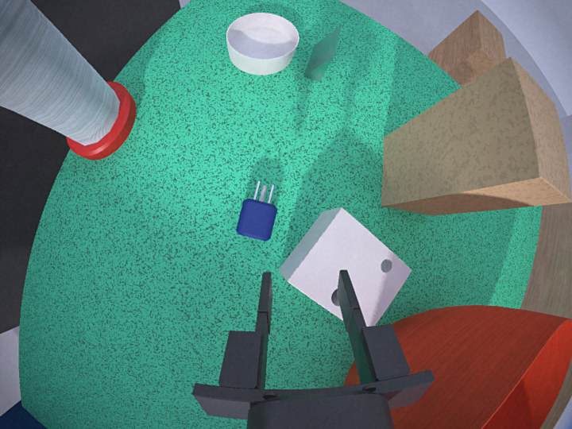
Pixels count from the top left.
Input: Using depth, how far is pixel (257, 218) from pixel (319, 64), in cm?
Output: ~17.1 cm
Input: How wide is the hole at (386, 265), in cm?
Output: ~1.2 cm
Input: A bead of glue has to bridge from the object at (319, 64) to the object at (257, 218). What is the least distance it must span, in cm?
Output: ~13.7 cm
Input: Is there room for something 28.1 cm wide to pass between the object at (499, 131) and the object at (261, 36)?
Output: no
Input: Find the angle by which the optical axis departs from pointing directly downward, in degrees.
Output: ~10 degrees
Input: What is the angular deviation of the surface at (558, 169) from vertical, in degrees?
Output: ~90 degrees
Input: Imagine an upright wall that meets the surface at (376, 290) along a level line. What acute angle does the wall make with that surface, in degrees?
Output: ~90 degrees
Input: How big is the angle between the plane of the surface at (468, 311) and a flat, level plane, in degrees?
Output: ~81 degrees
